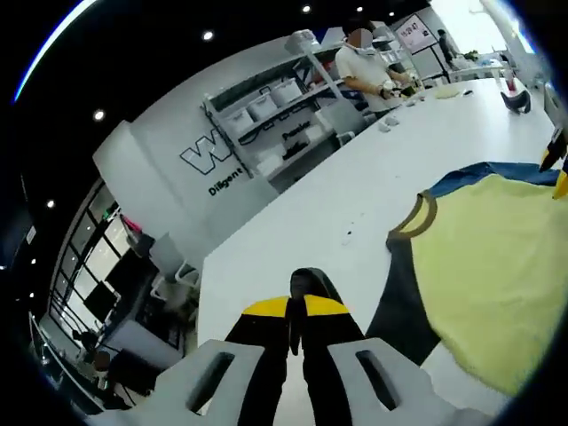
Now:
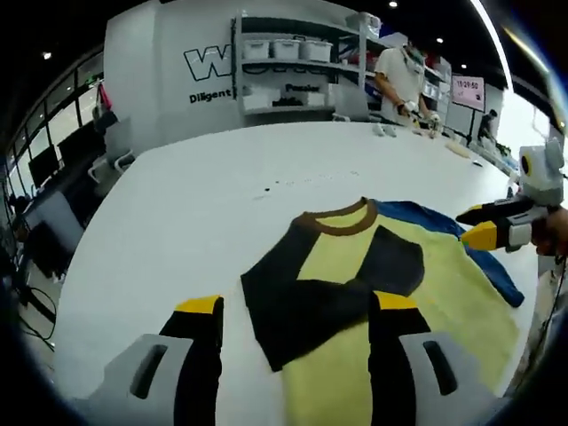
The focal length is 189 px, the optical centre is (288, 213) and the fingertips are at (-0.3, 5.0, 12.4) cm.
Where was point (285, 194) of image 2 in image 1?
[364, 227]
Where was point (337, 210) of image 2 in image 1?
[408, 216]
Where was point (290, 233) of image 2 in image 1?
[393, 253]
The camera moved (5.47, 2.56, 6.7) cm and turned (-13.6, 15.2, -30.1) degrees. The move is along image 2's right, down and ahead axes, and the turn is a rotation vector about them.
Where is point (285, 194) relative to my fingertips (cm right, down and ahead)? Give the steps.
In image 1: (364, 227)
Lens distortion: too large to triangulate
Depth by eye ≈ 35.4 cm
Right of the camera = (x − centre x) × depth ÷ focal length = (285 − 288) × 35.4 ÷ 189 = -0.6 cm
Down from the camera = (y − centre y) × depth ÷ focal length = (194 − 213) × 35.4 ÷ 189 = -3.6 cm
Offset = (right, down, depth) − fingertips = (-0.6, -3.6, 35.4) − (-0.3, 5.0, 12.4) = (-0.3, -8.6, 23.0) cm
Between the fingers? no
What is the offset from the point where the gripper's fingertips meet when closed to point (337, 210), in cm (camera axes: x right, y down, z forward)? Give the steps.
In image 1: (408, 216)
Lens distortion: too large to triangulate
Depth by eye ≈ 31.1 cm
Right of the camera ≈ 8.3 cm
Down from the camera ≈ -0.4 cm
Offset = (right, down, depth) − fingertips = (8.3, -0.4, 31.1) − (-0.3, 5.0, 12.4) = (8.6, -5.4, 18.7) cm
Between the fingers? no
